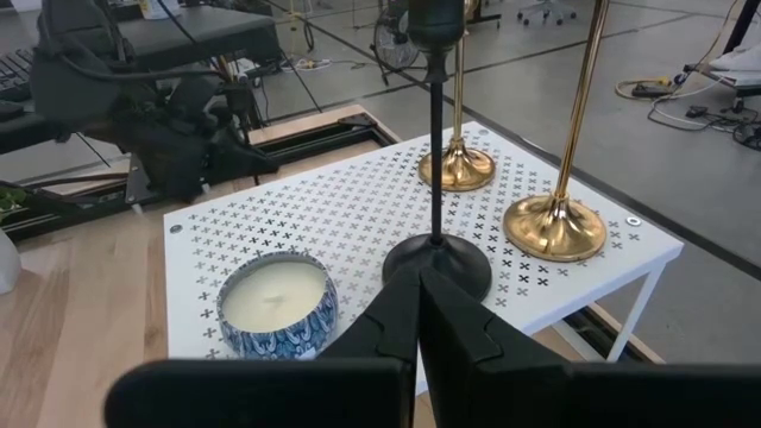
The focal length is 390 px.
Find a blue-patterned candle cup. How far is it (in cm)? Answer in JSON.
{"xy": [265, 289], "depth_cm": 20.5}
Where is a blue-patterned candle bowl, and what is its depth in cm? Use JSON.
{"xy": [297, 340], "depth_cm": 18.4}
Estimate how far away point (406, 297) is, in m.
0.082
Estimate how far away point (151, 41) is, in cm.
95.1
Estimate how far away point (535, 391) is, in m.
0.040
